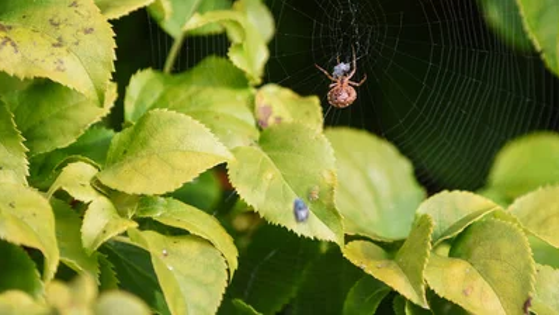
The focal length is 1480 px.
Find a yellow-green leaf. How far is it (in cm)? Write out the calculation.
Location: (160, 153)
Edge pixels: (97, 176), (218, 139)
Size in pixels = √((218 - 97)² + (176 - 139)²) = 127 px
True size ≈ 3.8 cm
Distance from the camera = focal length × true size / size in pixels = 1480 × 3.8 / 127 = 44.3 cm
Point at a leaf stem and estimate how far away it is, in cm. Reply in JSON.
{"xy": [180, 40], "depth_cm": 53.2}
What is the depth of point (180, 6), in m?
0.541
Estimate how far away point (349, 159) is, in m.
0.553
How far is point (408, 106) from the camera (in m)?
0.656
